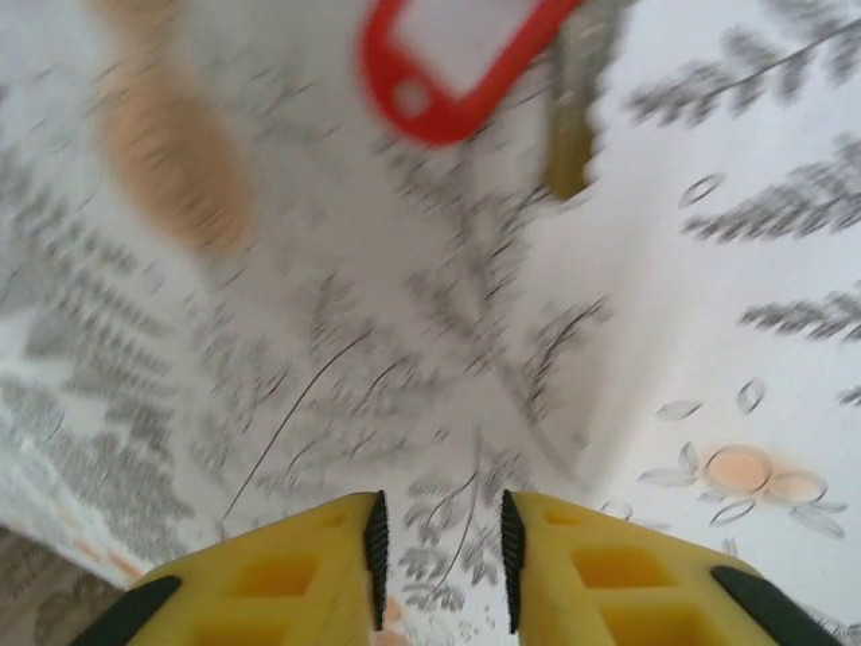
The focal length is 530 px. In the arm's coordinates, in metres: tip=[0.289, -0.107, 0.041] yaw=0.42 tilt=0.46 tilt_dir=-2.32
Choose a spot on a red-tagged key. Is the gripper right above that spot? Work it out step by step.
Red-tagged key: at (440, 61)
Spot straight below the gripper: (497, 409)
Gap right in the image ≈ -0.011 m
Gap up in the image ≈ 0.069 m
Image right, in the arm's axes = (cos(yaw), sin(yaw)) = (cos(0.42), sin(0.42)) = (0.913, 0.408)
Image up, in the arm's axes = (-sin(yaw), cos(yaw)) = (-0.408, 0.913)
Move = gap right × image right + gap up × image up = -0.011 × (0.913, 0.408) + 0.069 × (-0.408, 0.913) = (-0.038, 0.059) m
Target = tip + move = (0.289, -0.107) + (-0.038, 0.059) = (0.251, -0.048) m
Distance to move = √((-0.038)² + 0.059²) = 0.070 m
Lined up (within 0.02 m)? 0.070 ≥ 0.02, so no
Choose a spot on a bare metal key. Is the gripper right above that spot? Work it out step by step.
Bare metal key: at (587, 34)
Spot straight below the gripper: (497, 409)
Gap right in the image ≈ 0.010 m
Gap up in the image ≈ 0.073 m
Image right, in the arm's axes = (cos(yaw), sin(yaw)) = (cos(0.42), sin(0.42)) = (0.913, 0.408)
Image up, in the arm's axes = (-sin(yaw), cos(yaw)) = (-0.408, 0.913)
Move = gap right × image right + gap up × image up = 0.010 × (0.913, 0.408) + 0.073 × (-0.408, 0.913) = (-0.021, 0.071) m
Target = tip + move = (0.289, -0.107) + (-0.021, 0.071) = (0.268, -0.036) m
Distance to move = √((-0.021)² + 0.071²) = 0.074 m
Lined up (within 0.02 m)? 0.074 ≥ 0.02, so no
